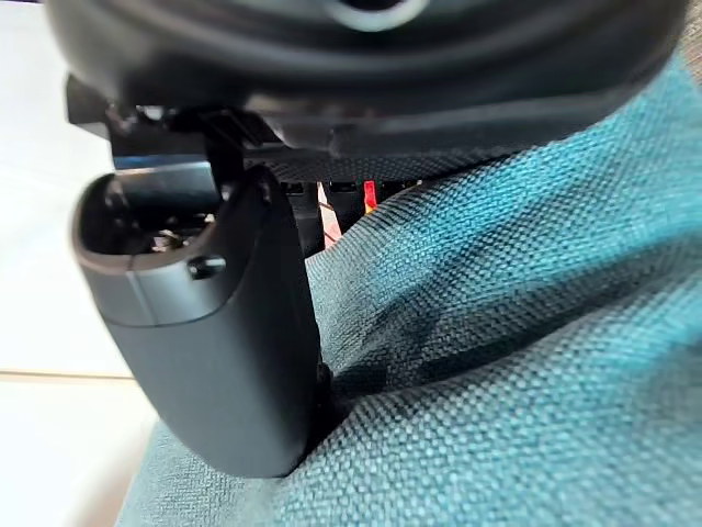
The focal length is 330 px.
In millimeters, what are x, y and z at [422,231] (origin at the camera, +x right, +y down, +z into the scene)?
(15, -9, 76)

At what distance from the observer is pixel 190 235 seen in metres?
0.057

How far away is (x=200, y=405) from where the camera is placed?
60mm

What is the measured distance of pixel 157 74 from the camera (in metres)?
0.043

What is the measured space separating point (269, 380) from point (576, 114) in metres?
0.067

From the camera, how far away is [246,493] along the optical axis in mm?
79

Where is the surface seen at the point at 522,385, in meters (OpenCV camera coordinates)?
(0.024, 0.017, 0.049)

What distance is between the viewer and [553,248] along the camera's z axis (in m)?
0.062

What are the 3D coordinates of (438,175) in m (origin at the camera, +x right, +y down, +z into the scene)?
(0.018, -0.021, 0.075)

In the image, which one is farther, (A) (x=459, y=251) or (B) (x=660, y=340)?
(A) (x=459, y=251)

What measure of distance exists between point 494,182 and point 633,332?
0.123 feet

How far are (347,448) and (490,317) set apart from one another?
0.121 ft

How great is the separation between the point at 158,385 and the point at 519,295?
0.223 ft

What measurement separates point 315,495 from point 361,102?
0.068 m

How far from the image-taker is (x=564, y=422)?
0.044 metres

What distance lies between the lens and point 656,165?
0.062 metres

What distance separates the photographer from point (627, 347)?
0.045 meters

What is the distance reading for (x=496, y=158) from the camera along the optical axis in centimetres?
6.9

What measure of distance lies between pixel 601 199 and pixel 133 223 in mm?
86

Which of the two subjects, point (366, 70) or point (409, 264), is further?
point (409, 264)
